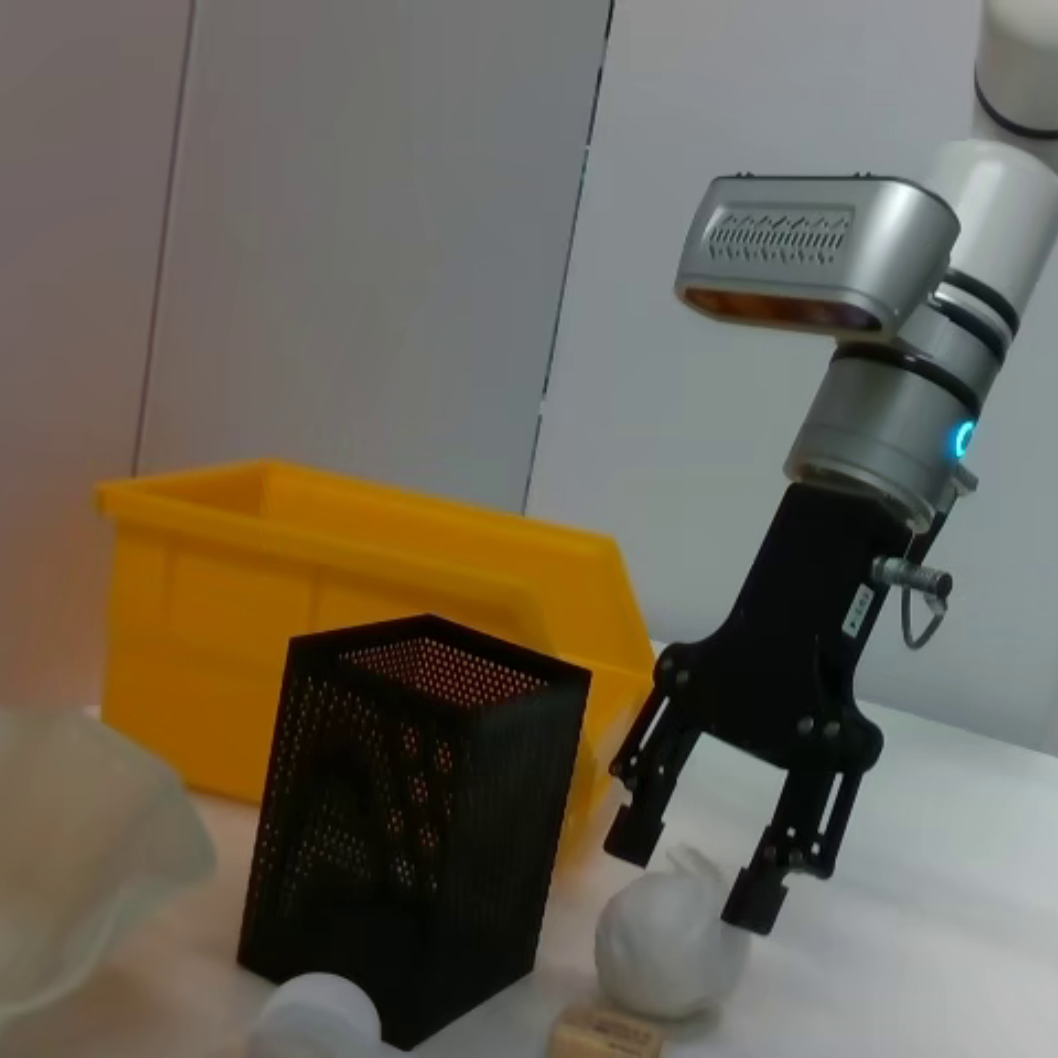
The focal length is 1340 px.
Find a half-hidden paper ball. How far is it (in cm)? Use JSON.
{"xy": [657, 946], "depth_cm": 44.1}
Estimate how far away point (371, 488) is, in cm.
66.2
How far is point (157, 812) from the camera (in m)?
0.428
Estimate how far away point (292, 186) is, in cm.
68.6
